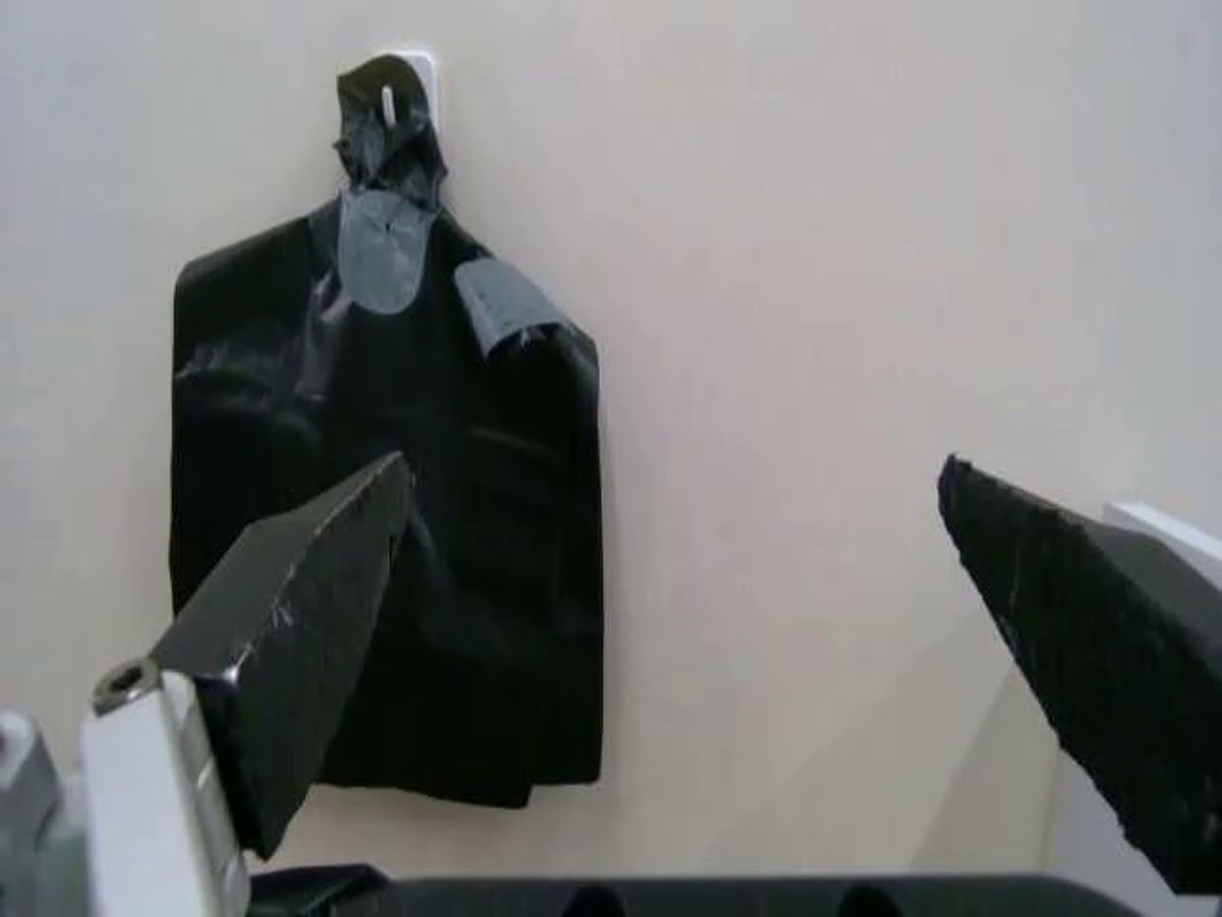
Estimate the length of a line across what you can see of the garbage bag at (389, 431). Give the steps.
Real size ≈ 32.0 cm
Opposite edges: (174, 431), (596, 431)
Apparent size = 596 - 174 = 422 px
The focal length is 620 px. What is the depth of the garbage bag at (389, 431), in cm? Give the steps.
Distance = focal length × real size / apparent size = 620 × 32.0 / 422 = 47.0 cm
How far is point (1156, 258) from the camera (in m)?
0.468
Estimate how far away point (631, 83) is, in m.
0.470
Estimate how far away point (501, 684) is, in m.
0.496
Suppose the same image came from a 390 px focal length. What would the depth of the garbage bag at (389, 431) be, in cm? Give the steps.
Distance = focal length × real size / apparent size = 390 × 32.0 / 422 = 29.6 cm
